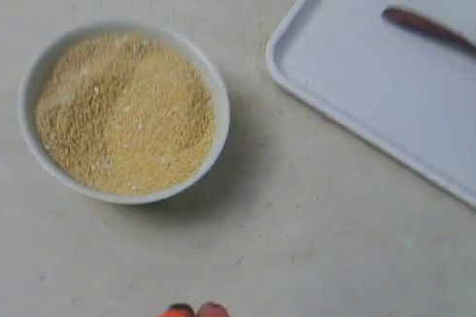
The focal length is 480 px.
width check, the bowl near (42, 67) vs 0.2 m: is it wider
no
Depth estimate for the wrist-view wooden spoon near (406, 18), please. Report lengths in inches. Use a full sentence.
From where the picture was taken, the wrist-view wooden spoon near (406, 18) is about 16.0 in away.
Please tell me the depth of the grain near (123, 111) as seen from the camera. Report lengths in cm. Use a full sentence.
The grain near (123, 111) appears at a camera distance of 31.2 cm.
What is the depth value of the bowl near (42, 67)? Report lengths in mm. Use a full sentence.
From the lens, the bowl near (42, 67) is about 296 mm away.
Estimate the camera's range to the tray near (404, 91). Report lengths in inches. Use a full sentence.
Measured from the camera, the tray near (404, 91) is 15.4 in away.
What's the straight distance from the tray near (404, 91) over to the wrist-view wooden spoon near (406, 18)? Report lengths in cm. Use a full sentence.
The real-world distance between the tray near (404, 91) and the wrist-view wooden spoon near (406, 18) is approximately 6.6 cm.
